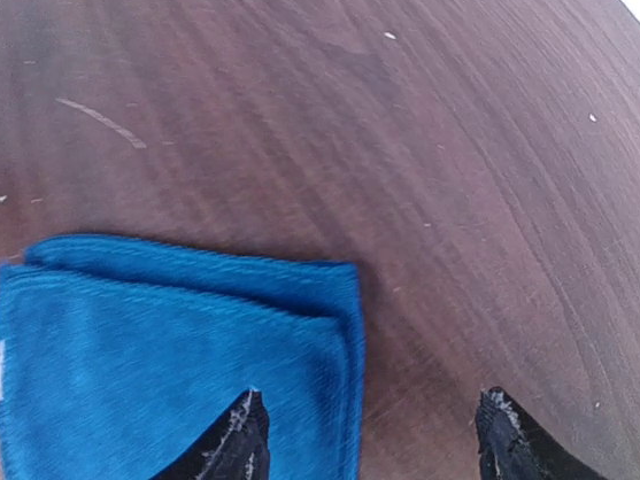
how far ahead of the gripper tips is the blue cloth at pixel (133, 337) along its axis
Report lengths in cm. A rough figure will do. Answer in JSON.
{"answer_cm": 2}
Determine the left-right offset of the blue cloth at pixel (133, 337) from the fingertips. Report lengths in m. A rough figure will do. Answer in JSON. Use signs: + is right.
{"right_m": -0.08}
